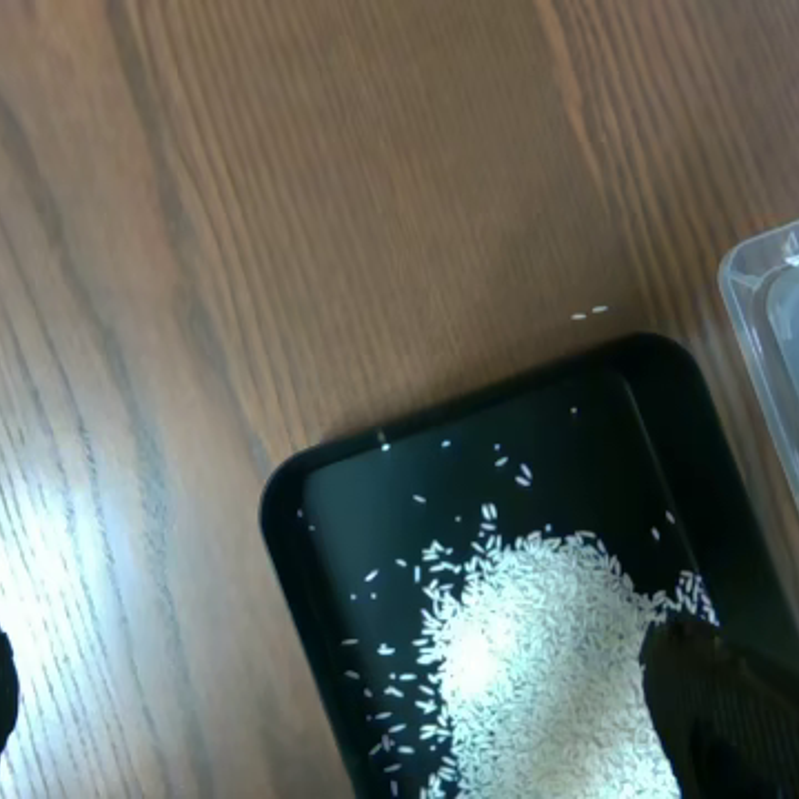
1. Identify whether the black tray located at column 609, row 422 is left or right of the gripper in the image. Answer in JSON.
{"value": "right"}
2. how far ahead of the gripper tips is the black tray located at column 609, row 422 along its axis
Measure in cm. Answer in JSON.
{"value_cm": 21.5}
